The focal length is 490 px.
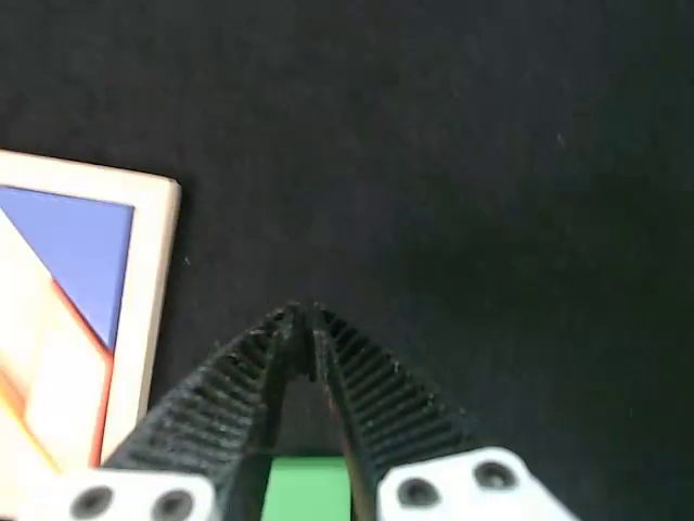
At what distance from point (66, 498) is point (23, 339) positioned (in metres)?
0.116

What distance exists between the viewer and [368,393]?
0.315 ft

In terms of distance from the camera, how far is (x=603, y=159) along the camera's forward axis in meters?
0.171

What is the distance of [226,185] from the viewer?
168 mm

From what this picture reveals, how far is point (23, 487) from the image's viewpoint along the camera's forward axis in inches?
6.60

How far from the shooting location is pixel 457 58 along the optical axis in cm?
16.9

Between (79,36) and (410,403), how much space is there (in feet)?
0.524

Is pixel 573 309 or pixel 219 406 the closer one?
pixel 219 406

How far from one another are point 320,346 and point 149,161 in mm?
96

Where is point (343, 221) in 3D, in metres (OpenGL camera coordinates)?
(0.001, 0.011, -0.169)

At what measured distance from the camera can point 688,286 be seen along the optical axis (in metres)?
0.173

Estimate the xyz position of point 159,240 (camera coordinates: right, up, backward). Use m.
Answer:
(-0.060, 0.004, -0.164)

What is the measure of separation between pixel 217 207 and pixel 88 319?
0.185 feet

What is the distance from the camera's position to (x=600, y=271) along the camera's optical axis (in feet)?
0.564

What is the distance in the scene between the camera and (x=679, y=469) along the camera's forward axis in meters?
0.174

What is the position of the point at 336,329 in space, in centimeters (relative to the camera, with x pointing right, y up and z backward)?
(-0.1, -1.8, -11.7)

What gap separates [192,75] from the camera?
167 mm

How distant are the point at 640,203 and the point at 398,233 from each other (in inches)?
3.34

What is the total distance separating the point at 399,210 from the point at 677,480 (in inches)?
5.45

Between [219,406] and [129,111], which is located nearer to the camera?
[219,406]
